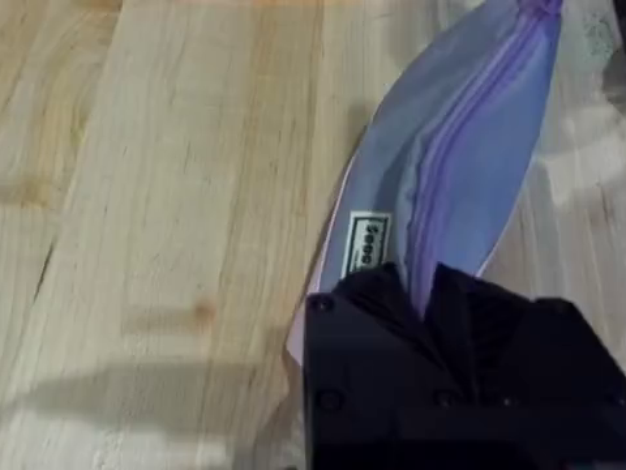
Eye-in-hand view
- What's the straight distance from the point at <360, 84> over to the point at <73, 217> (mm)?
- Around 202 millimetres.
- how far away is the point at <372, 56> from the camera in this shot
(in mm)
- Around 339 millimetres.
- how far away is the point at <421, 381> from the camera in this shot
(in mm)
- Around 110 millimetres.
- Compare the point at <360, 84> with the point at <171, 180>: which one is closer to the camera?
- The point at <171, 180>.
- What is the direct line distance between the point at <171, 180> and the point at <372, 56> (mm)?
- Around 169 millimetres.
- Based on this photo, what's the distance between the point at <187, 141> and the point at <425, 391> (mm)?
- Around 226 millimetres.
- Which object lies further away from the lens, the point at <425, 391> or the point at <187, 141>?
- The point at <187, 141>.
